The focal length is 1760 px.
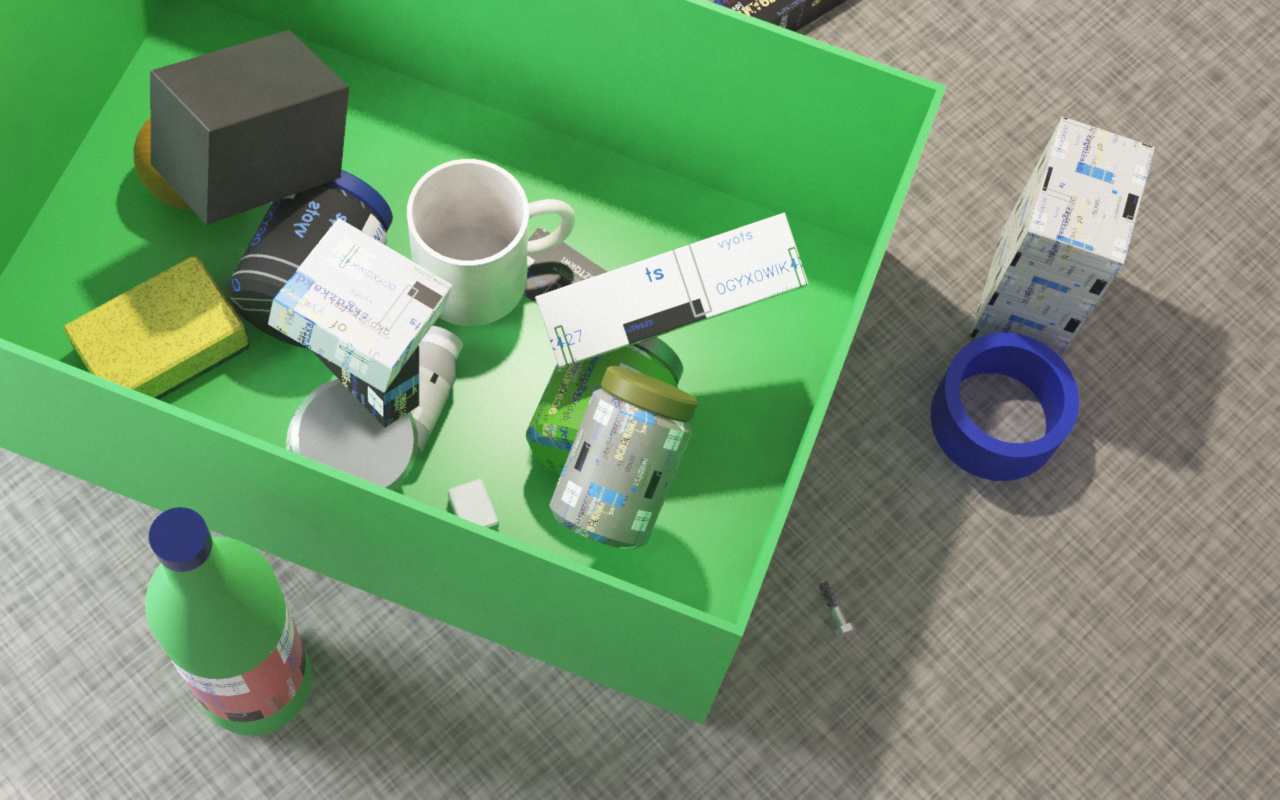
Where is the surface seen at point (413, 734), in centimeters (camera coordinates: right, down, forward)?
(-15.2, 22.4, 118.1)

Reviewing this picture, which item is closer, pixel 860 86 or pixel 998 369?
pixel 860 86

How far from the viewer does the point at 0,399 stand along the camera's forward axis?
1132mm

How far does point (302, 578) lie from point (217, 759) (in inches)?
5.29

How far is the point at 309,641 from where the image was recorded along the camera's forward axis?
3.940 feet

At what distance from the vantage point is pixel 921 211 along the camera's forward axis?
4.489 feet

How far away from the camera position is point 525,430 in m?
1.270

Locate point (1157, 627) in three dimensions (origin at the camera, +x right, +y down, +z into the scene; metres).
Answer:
(0.366, 0.161, 1.246)

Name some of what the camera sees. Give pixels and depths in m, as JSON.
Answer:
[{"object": "bottle", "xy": [225, 625], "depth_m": 0.985}, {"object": "box", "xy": [247, 125], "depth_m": 1.144}]

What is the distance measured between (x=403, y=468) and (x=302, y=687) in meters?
0.158

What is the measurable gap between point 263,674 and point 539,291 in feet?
1.263

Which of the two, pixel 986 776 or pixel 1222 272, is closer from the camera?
pixel 986 776

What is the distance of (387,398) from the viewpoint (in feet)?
3.726

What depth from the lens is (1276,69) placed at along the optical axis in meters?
1.445

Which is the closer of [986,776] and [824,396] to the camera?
[824,396]

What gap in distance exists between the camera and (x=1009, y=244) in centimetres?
127.0

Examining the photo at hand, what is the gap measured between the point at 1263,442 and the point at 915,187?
32.5 cm

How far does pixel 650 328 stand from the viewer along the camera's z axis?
3.826 feet
